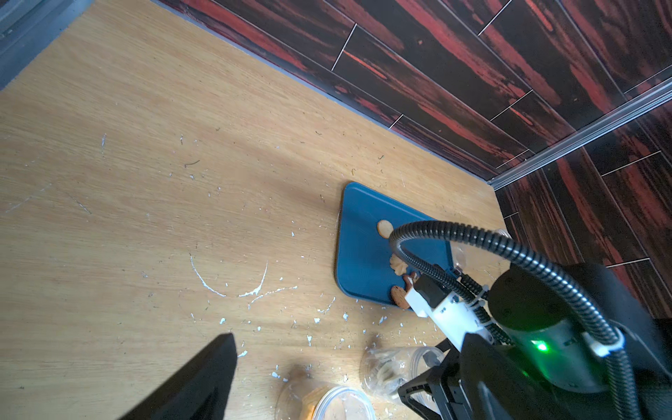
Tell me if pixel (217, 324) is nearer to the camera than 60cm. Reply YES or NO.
YES
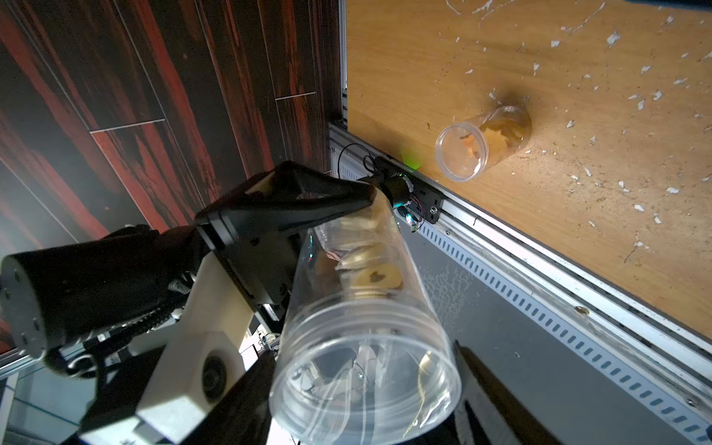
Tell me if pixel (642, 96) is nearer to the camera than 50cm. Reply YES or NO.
YES
